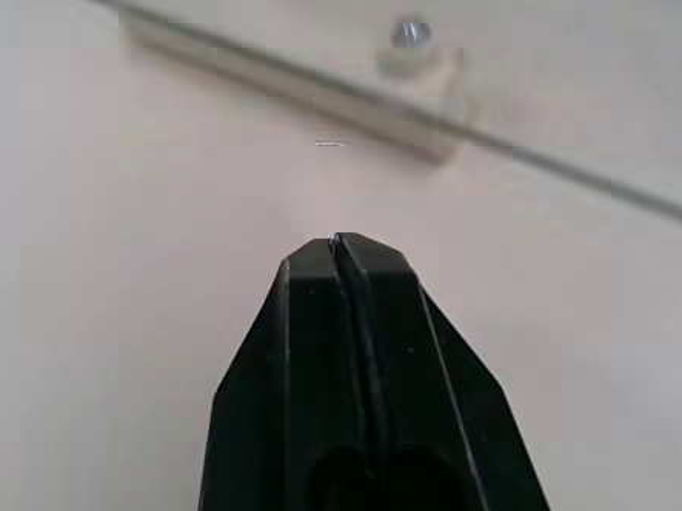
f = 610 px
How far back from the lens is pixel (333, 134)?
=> 15.3 centimetres, roughly.
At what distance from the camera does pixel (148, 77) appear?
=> Its depth is about 18.1 centimetres.
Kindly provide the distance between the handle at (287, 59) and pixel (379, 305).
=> It's about 11.6 centimetres.
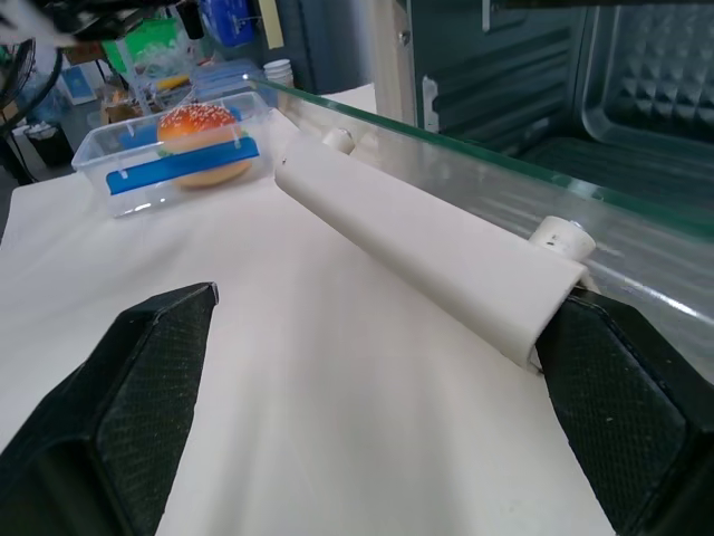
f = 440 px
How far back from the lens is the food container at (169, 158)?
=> 43.5 centimetres, roughly.
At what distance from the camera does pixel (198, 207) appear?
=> Its depth is about 45.4 centimetres.
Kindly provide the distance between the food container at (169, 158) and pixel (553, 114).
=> It's about 35.0 centimetres.
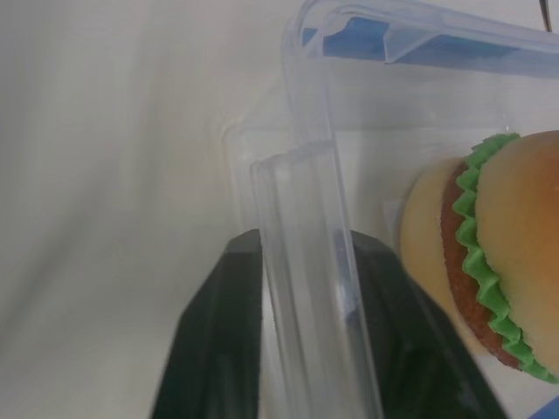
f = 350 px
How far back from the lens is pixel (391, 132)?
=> 15.3 centimetres, roughly.
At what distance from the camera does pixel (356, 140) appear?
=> Its depth is about 14.6 centimetres.
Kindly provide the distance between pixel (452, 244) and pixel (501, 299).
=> It's about 2.4 centimetres.
